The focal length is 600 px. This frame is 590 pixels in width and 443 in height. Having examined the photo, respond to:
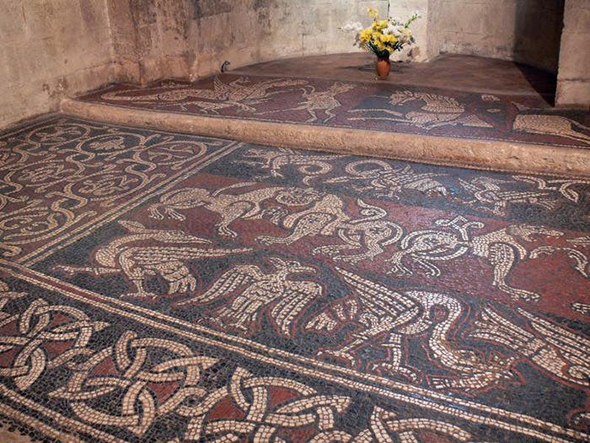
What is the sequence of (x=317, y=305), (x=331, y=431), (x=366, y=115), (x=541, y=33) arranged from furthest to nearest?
(x=541, y=33) > (x=366, y=115) > (x=317, y=305) > (x=331, y=431)

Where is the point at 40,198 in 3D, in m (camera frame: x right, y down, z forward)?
(-1.66, -0.15, 3.91)

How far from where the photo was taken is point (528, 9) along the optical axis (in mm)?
6887

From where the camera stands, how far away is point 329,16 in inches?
307

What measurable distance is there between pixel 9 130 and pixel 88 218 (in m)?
2.20

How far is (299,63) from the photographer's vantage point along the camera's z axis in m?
7.30

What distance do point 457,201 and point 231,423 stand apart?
7.23 feet

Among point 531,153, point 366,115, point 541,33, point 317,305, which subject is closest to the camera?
point 317,305

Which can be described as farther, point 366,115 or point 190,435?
point 366,115

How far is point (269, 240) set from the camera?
328cm

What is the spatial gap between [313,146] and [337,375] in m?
2.72

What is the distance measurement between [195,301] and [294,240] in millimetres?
742

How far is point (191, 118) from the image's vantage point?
16.9ft

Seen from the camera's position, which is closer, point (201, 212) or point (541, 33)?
point (201, 212)

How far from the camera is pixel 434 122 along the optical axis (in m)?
4.79

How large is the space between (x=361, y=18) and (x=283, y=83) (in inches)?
83.9

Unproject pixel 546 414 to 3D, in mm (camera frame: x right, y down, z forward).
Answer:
(860, 660, 2041)

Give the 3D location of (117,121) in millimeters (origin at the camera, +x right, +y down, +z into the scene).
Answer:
(-1628, -920, 5477)

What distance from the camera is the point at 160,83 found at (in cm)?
638

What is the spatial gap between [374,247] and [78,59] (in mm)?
4150

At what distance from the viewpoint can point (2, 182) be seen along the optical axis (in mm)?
4176

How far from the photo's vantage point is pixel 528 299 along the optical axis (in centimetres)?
266

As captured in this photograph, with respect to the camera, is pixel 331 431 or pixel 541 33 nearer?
pixel 331 431
